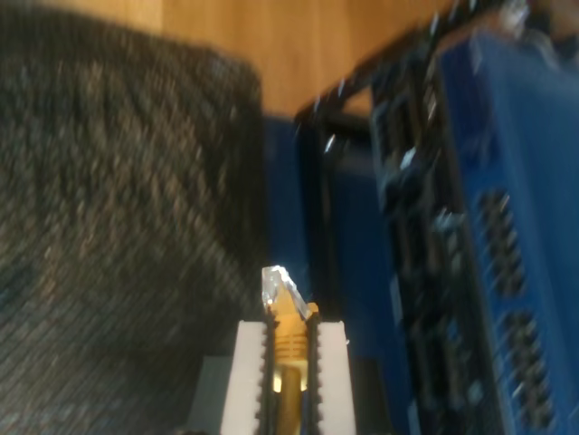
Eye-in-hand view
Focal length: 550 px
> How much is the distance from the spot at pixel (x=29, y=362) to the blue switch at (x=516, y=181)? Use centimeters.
38.5 centimeters.
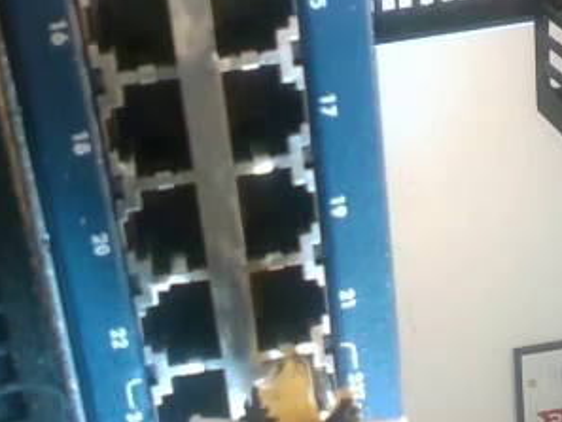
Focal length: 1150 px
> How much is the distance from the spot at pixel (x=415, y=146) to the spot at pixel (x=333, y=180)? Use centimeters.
339.9 centimeters.
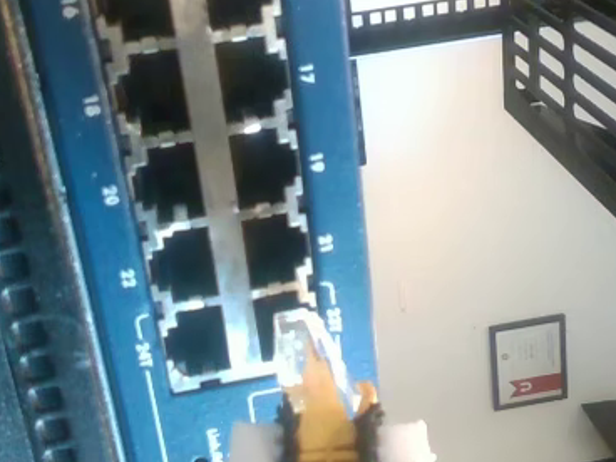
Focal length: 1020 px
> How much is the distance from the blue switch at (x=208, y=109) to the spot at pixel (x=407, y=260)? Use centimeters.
372.9 centimeters.
